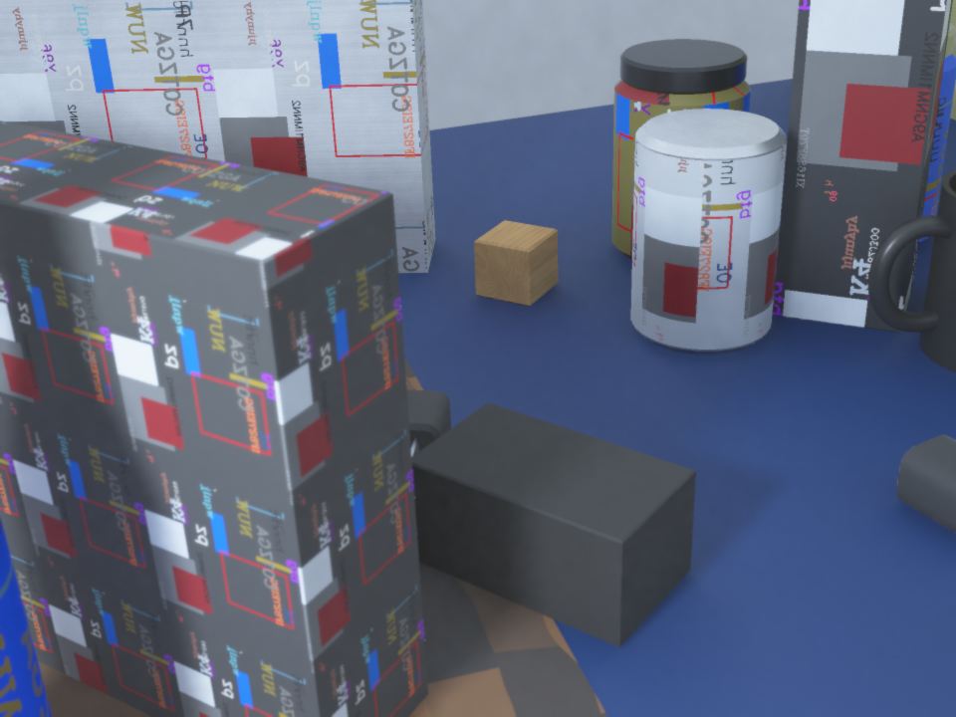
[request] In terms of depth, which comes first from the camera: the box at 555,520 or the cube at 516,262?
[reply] box
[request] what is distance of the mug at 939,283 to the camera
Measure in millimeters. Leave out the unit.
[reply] 601
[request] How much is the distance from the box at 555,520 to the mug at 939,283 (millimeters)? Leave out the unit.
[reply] 280
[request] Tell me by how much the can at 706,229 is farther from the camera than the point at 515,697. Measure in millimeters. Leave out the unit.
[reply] 181
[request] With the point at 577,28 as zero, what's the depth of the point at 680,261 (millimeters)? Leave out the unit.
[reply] -2490
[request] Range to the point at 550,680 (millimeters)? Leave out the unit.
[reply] 421
